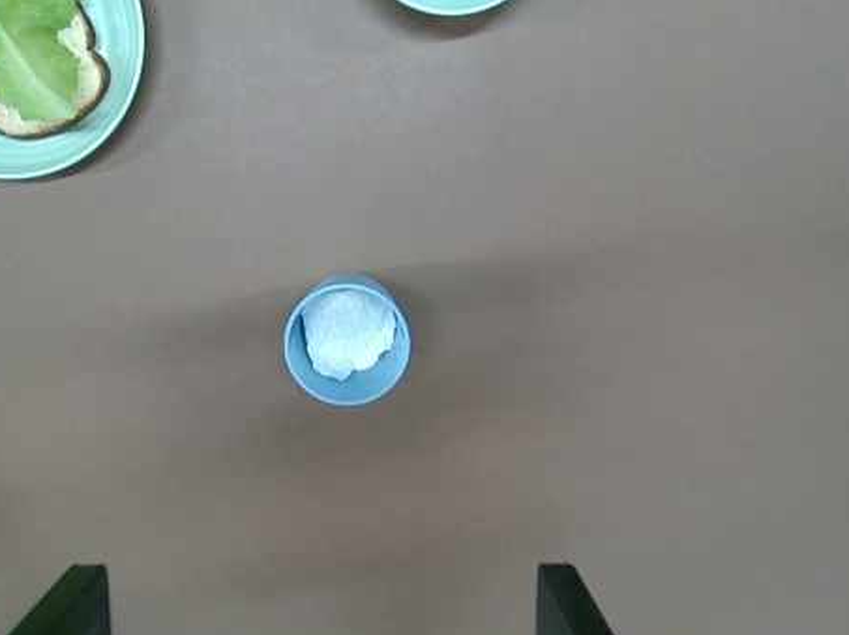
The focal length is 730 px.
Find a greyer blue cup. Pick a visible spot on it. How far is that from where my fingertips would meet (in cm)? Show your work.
Where the fingertips would meet: at (325, 580), depth ≈ 16.4 cm
Greyer blue cup: at (372, 383), depth ≈ 49.4 cm
Forward = object depth - fingertip depth = 49.4 - 16.4 = 33.0 cm
Right of the fingertips ≈ 1.1 cm
Down from the fingertips ≈ -1.0 cm
Straight-line distance = √(forward² + right² + down²) = √(33.0² + 1.1² + (-1.0)²) = 33.0 cm
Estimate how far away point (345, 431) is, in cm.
57.5
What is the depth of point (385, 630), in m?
0.615
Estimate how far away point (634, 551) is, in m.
0.602
